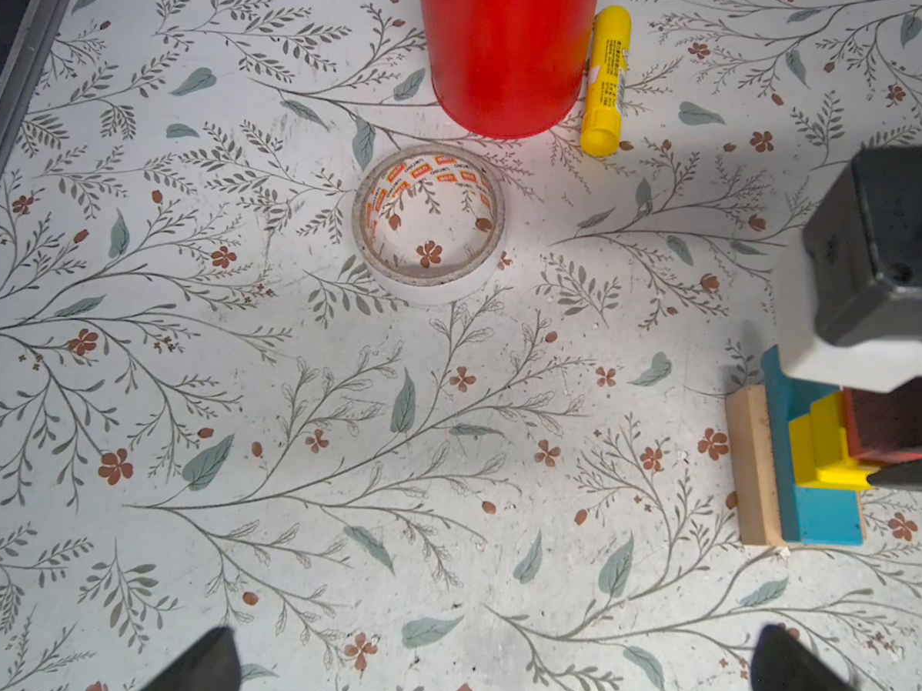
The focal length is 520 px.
Q: If we only count the gripper's forward direction, how far is the yellow marker near (x=613, y=22) from the fingertips? Tell me briefly.
A: 34.5 centimetres forward.
Q: Side offset from my fingertips to the yellow marker near (x=613, y=22)? Answer in a sentence.
A: I'd say 8.6 centimetres to the right.
Q: aligned with the tape roll within 2 centimetres?
A: nope
Q: What's the gripper-frame vertical offset between the gripper's line and the yellow marker near (x=613, y=22)? Answer in a sentence.
A: Nudge it 12.2 centimetres up.
Q: How far ahead of the fingertips is the tape roll, measured along the gripper's pointing direction? Tell me briefly.
A: 27.4 centimetres.
